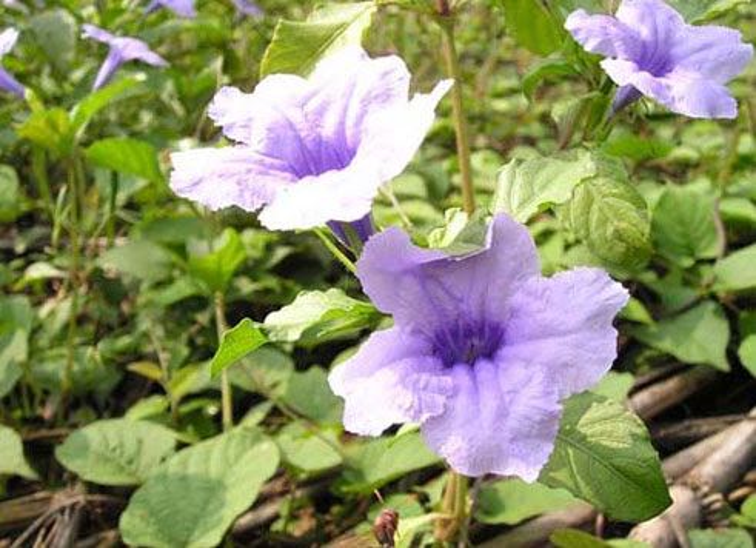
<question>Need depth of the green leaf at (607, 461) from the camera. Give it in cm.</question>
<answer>24.8 centimeters.</answer>
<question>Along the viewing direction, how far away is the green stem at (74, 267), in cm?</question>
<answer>40.2 centimeters.</answer>
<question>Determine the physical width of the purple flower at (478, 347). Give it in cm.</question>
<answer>4.5 centimeters.</answer>
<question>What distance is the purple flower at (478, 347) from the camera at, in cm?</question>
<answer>23.5 centimeters.</answer>
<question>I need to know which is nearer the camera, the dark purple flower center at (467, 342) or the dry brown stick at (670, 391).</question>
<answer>The dark purple flower center.</answer>
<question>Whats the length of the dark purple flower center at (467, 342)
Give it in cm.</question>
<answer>1.2 centimeters.</answer>
